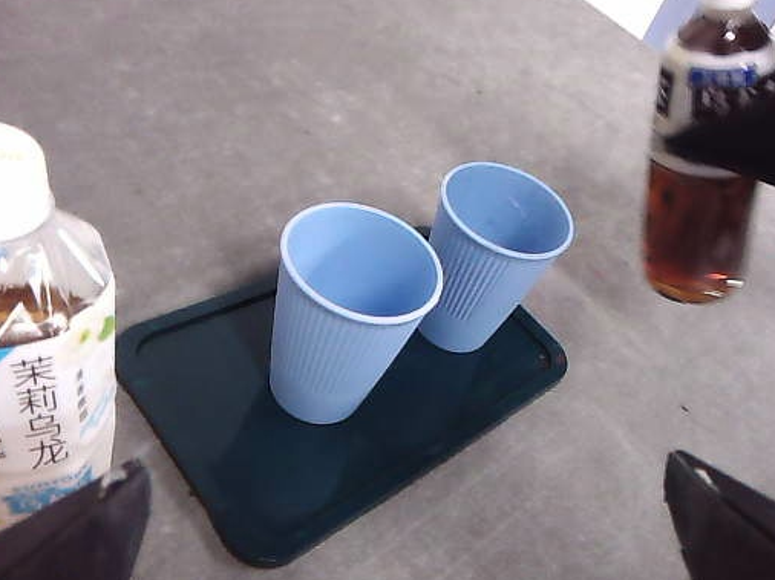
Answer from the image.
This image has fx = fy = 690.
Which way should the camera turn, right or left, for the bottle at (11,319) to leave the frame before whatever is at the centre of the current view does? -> right
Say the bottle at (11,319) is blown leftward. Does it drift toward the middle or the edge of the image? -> the edge
